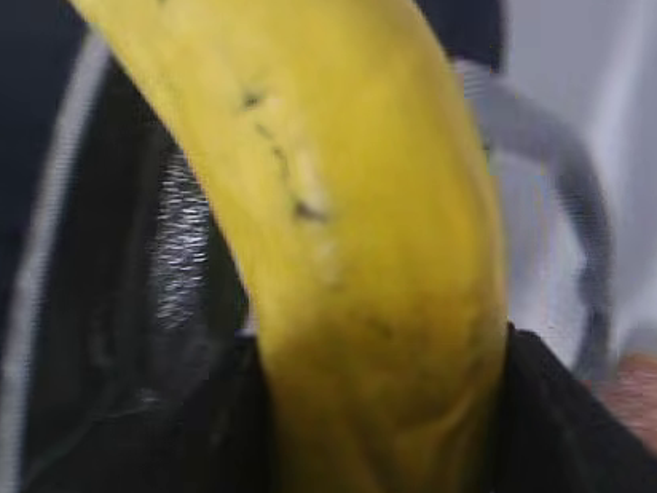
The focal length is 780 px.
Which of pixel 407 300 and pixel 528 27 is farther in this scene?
pixel 528 27

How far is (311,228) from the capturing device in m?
0.090

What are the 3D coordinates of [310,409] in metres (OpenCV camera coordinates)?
(-0.002, 0.019, 0.095)

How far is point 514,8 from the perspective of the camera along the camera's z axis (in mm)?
363

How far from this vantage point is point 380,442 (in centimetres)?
9.3

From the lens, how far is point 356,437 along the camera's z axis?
9.3 centimetres

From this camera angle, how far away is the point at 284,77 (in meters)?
0.088

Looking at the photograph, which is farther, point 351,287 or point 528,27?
point 528,27

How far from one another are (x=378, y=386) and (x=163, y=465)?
0.081ft

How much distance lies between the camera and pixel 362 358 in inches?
3.57

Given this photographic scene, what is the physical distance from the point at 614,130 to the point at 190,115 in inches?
11.23

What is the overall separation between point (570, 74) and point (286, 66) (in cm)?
29.1

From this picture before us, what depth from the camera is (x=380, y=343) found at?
0.090 m

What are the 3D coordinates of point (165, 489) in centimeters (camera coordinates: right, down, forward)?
(-1.6, 2.4, 8.0)

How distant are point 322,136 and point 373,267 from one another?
1.6 cm

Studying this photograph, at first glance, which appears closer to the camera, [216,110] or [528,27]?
[216,110]

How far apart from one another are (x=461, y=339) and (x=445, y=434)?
0.039 feet

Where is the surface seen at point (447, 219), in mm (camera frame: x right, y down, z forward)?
(14, -3, 89)

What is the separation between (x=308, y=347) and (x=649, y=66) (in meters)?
0.291

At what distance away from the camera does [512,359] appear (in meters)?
0.105

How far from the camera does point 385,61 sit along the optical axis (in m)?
0.088
